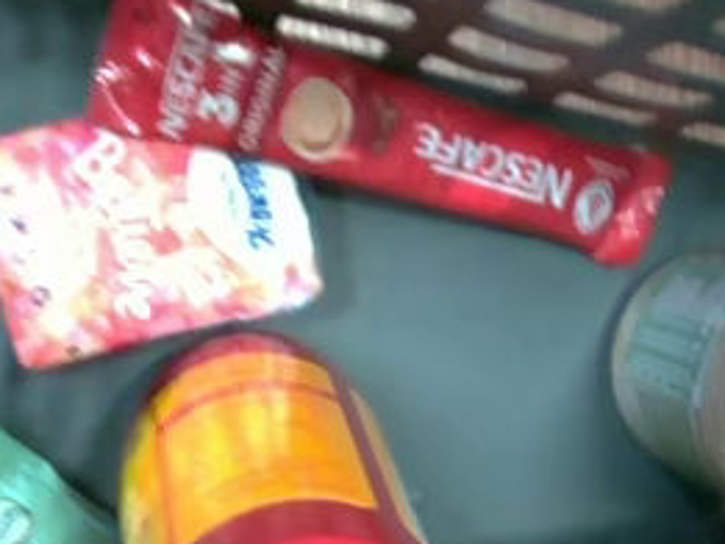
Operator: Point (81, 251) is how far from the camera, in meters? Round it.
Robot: 0.20 m
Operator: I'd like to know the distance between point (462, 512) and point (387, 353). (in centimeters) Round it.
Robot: 5 cm
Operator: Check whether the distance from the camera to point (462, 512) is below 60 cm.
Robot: yes
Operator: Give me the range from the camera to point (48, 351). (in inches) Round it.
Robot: 8 in
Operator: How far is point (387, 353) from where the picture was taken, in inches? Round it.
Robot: 10 in
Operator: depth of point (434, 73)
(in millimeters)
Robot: 222 mm
